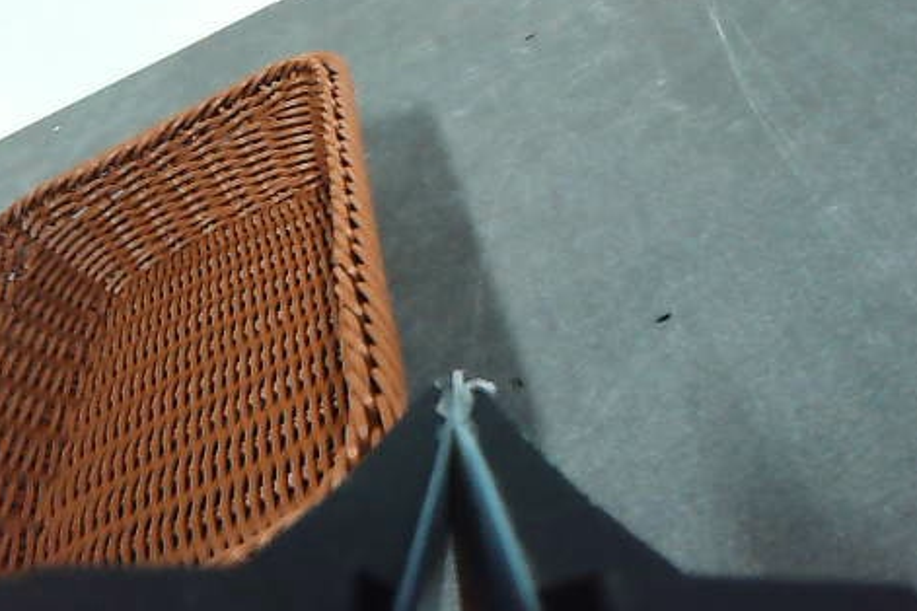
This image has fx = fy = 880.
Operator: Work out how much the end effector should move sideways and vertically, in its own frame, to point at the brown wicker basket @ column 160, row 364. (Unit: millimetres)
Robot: To line the gripper up with the brown wicker basket @ column 160, row 364 in its own frame, it should move 126 mm left and 112 mm down.
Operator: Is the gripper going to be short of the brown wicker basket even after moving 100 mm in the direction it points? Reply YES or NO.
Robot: YES
